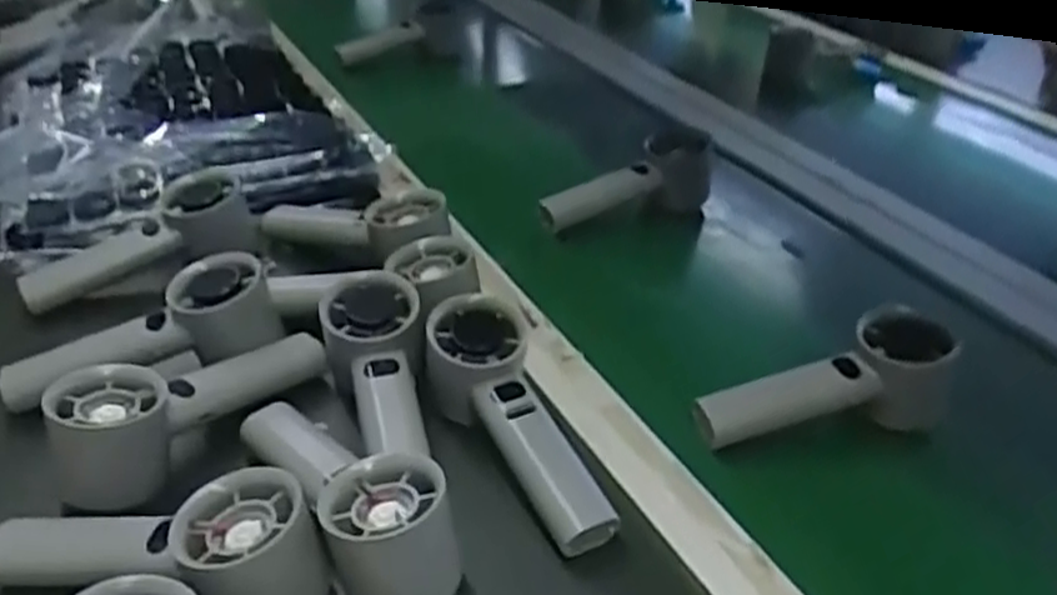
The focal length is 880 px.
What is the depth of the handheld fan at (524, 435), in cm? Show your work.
Endpoints: (451, 297), (573, 557)
Actual size ≈ 15.6 cm
Apparent size = √((573 − 451)² + (557 − 297)²) = 287 px
Depth = focal length × actual size / apparent size = 880 × 15.6 / 287 = 47.8 cm
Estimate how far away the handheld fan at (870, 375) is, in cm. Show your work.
Endpoints: (697, 398), (954, 373)
Actual size ≈ 15.3 cm
Apparent size = √((954 − 697)² + (398 − 373)²) = 258 px
Depth = focal length × actual size / apparent size = 880 × 15.3 / 258 = 52.2 cm
